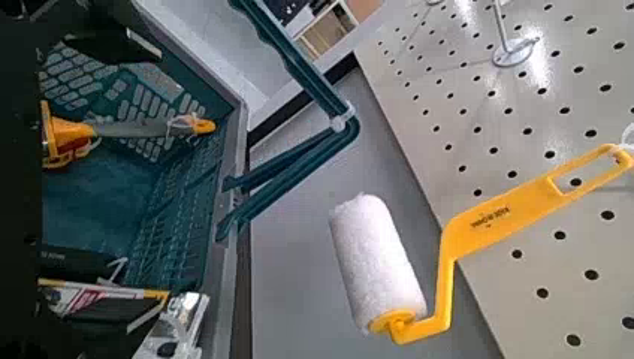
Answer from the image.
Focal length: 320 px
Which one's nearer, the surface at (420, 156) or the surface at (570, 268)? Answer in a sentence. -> Of the surface at (420, 156) and the surface at (570, 268), the shallower in depth is the surface at (570, 268).
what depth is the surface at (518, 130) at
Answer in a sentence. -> The depth of the surface at (518, 130) is 26.9 cm.
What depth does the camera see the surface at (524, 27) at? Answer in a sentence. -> The camera sees the surface at (524, 27) at a depth of 31.6 cm.
